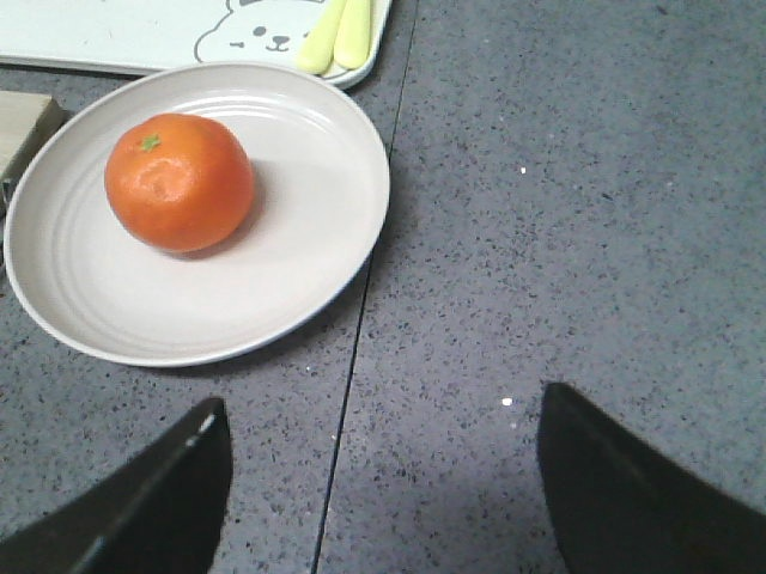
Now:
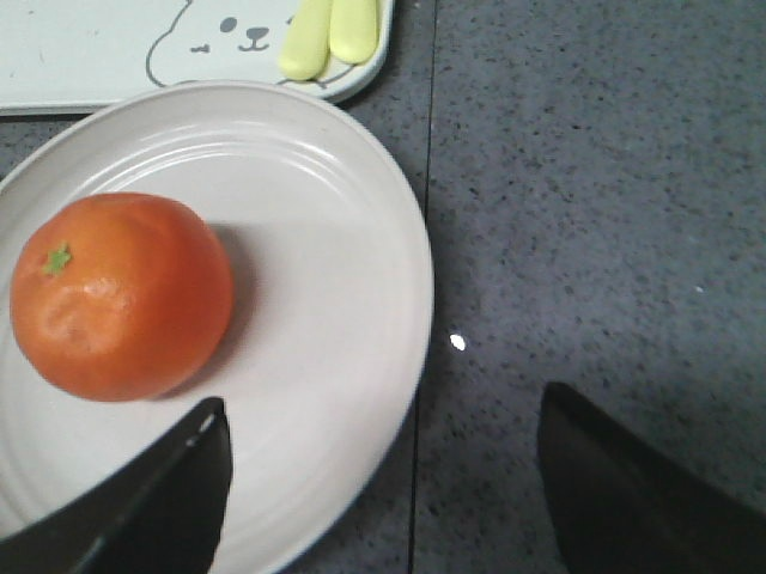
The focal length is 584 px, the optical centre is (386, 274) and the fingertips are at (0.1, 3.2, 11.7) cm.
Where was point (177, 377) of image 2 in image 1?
[213, 235]
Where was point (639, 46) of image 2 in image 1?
[542, 84]
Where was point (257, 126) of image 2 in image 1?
[278, 96]
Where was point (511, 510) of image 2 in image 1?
[419, 344]
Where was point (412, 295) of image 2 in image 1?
[374, 206]
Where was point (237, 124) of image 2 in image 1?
[263, 94]
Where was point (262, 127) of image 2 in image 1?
[281, 98]
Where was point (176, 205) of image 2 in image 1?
[227, 129]
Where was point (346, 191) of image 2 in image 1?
[336, 146]
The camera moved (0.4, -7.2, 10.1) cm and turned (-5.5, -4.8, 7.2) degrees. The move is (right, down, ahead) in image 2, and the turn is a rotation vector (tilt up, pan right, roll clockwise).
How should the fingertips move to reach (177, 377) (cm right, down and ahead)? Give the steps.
Same point in image 1: (213, 235)
Lens distortion: small
Without the rotation = (213, 235) rotated by (5.5, 4.8, -7.2) degrees = (257, 199)
Parallax in y = 199 − 377 = -178 px
Pixels from centre = 199 − 274 = -75 px
Depth = (focal length × move down − pixels from centre × move ahead) / parallax = (584 × (-7.2) − (-75) × 10.1) / (-178) = (-4204.8 − (-757.5)) / (-178) = -3447.3 / (-178) = 19.4 cm
Right of the camera = (x − centre x) × depth / focal length = (177 − 386) × 19.4 / 584 = -6.9 cm
Down from the camera = (y − centre y) × depth / focal length = (377 − 274) × 19.4 / 584 = 3.4 cm
Offset = (right, down, depth) − fingertips = (-6.9, 3.4, 19.4) − (0.1, 3.2, 11.7) = (-7.0, 0.2, 7.7) cm
Would the fingertips close on that exact spot? no
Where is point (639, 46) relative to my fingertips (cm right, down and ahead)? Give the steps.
Same point in image 1: (542, 84)
Lens distortion: small
Without the rotation = (542, 84) rotated by (5.5, 4.8, -7.2) degrees = (572, -9)
Parallax in x = 572 − 639 = -67 px
Pixels from centre = 572 − 386 = 186 px
Depth = (focal length × move right − pixels from centre × move ahead) / parallax = (584 × 0.4 − 186 × 10.1) / (-67) = (233.6 − 1878.6) / (-67) = -1645 / (-67) = 24.6 cm
Right of the camera ≈ 10.5 cm
Down from the camera ≈ -9.5 cm
Offset = (right, down, depth) − fingertips = (10.5, -9.5, 24.6) − (0.1, 3.2, 11.7) = (10.4, -12.7, 12.9) cm
Would the fingertips close on that exact spot? no
